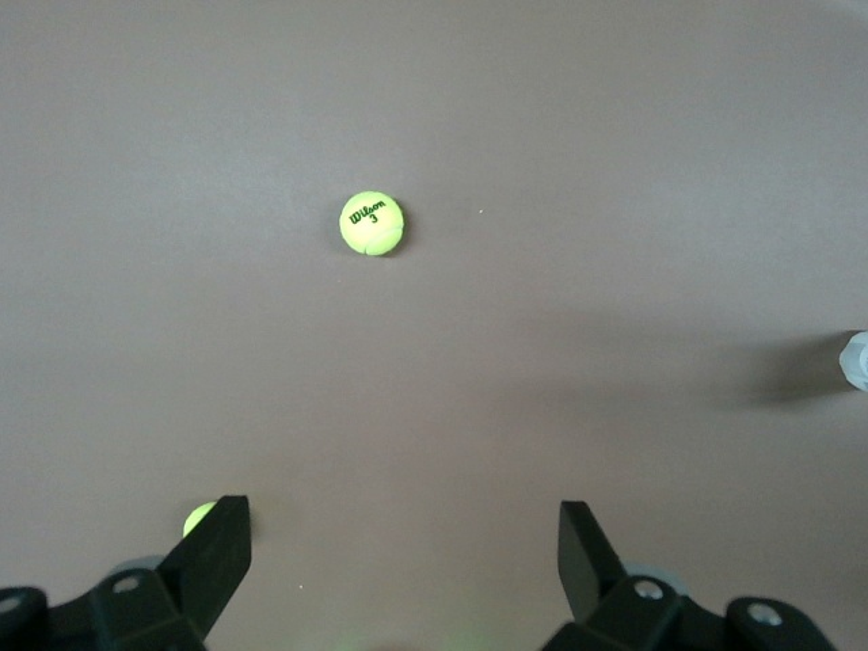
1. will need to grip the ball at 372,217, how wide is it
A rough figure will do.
7 centimeters.
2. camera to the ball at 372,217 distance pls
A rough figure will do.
55 centimeters.
